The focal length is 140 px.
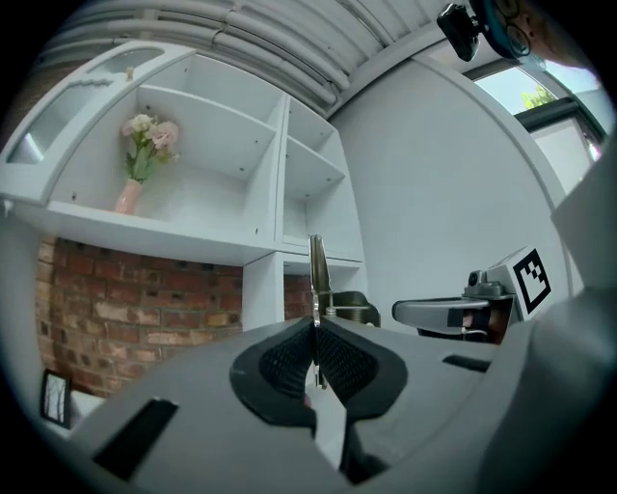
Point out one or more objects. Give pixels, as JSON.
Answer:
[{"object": "strip", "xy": [317, 276]}]

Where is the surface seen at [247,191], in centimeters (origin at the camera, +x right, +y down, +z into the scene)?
(-20.8, -18.1, 44.8)

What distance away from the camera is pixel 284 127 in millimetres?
353

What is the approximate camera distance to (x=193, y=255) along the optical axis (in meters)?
0.28

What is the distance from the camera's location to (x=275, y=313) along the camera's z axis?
0.23 meters

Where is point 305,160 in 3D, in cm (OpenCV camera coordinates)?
(-1.5, -27.6, 43.4)

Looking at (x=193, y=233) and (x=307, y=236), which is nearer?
(x=193, y=233)

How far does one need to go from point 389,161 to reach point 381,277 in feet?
2.13

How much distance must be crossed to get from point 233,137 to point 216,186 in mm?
176

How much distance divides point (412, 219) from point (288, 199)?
0.57 meters

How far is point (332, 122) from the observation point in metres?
1.17

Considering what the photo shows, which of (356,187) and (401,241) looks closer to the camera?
(401,241)

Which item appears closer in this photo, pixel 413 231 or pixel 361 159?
pixel 413 231

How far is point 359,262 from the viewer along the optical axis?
16.32 inches

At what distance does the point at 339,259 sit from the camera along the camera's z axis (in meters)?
0.36

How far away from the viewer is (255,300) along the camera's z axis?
301mm

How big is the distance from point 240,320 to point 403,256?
723mm

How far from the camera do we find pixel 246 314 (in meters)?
0.35
